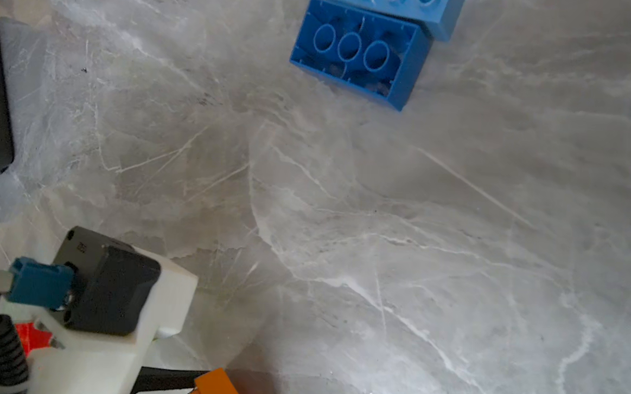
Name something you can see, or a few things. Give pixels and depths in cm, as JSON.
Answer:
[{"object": "darker blue brick", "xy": [359, 52], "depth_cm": 18.6}]

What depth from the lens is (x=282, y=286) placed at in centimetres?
22.7

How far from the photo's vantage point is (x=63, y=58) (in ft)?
1.278

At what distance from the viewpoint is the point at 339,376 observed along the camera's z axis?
20.1cm

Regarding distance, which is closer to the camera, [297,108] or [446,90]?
[446,90]

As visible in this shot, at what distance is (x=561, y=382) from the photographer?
14.6 centimetres

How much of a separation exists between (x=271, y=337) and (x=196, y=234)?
9.3 centimetres

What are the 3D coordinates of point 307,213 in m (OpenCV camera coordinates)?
(-0.005, 0.011, 0.221)

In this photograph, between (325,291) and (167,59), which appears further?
(167,59)

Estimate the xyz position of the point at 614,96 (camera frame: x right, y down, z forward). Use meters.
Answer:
(0.119, -0.036, 0.149)

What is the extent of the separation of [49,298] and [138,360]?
0.040m

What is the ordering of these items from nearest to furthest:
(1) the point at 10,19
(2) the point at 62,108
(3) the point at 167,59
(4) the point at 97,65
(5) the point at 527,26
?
(5) the point at 527,26 < (3) the point at 167,59 < (4) the point at 97,65 < (2) the point at 62,108 < (1) the point at 10,19

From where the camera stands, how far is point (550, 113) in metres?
0.160

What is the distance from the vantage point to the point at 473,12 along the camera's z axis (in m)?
0.181

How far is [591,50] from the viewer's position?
155 mm

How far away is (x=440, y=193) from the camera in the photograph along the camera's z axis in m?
0.181

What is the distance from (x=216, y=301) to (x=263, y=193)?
0.269ft

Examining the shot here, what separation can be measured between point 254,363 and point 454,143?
17.6cm
